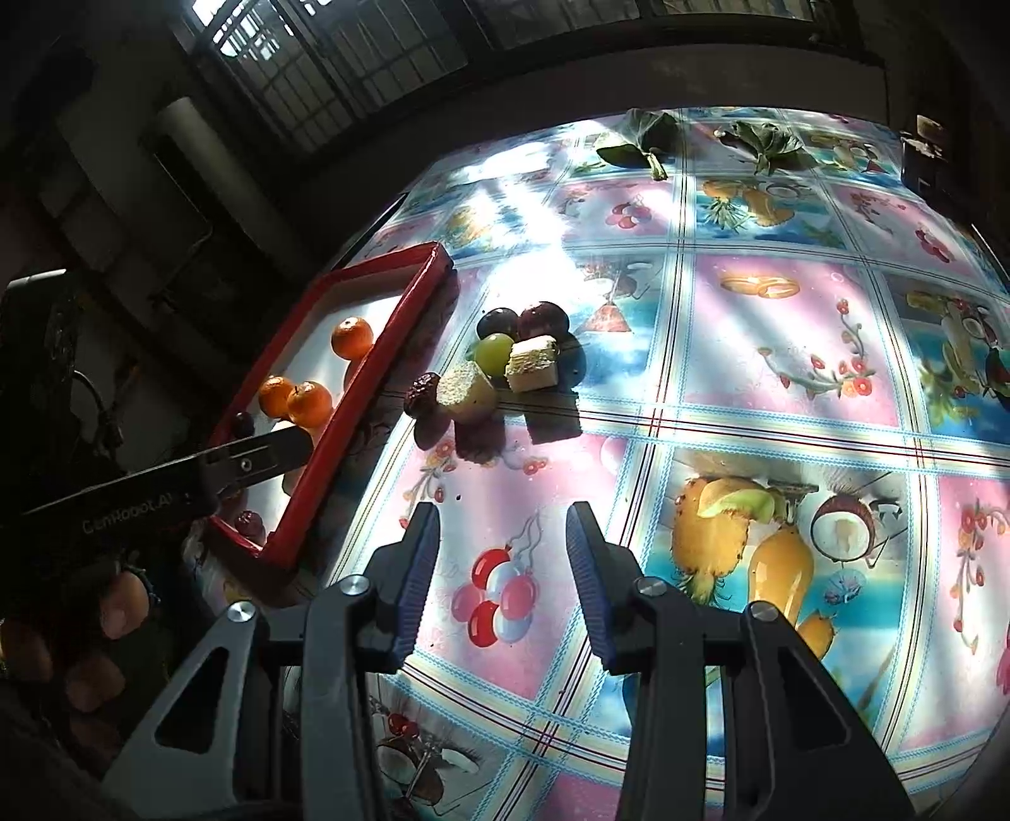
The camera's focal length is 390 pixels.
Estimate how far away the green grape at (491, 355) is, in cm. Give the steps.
Actual span ~ 2.4 cm
Endpoints: (486, 373), (498, 332)
Apparent span = sqrt((498 - 486)**2 + (373 - 332)**2) = 43 px
Depth = focal length * actual span / apparent span = 390 * 2.4 / 43 = 21.8 cm
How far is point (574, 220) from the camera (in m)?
0.301
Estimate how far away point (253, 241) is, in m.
1.455
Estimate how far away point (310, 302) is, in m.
0.403
